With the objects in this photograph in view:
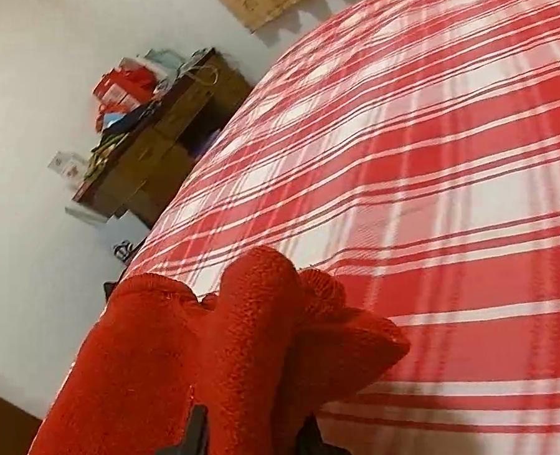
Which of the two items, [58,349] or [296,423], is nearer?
[296,423]

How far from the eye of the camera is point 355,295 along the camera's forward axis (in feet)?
0.78

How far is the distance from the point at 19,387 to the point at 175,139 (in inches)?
69.16

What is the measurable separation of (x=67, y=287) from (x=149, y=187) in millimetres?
873

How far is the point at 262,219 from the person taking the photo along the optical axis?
0.42 metres

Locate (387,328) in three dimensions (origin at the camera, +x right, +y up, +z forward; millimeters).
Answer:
(38, -34, 128)

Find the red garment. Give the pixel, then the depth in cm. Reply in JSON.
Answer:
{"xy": [244, 337], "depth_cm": 9.8}

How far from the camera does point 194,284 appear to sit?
442 mm

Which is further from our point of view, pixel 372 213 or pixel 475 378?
pixel 372 213

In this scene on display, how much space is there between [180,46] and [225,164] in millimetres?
2156

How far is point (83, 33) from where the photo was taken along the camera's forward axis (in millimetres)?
2341

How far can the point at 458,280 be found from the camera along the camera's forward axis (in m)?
0.19

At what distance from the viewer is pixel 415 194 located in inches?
10.52

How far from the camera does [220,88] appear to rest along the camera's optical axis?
225.2cm

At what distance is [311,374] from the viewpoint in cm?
10.9

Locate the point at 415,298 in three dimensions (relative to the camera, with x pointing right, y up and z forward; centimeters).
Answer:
(7.6, -3.7, 20.4)

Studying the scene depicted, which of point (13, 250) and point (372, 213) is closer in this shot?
point (372, 213)

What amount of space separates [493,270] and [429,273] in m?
0.04
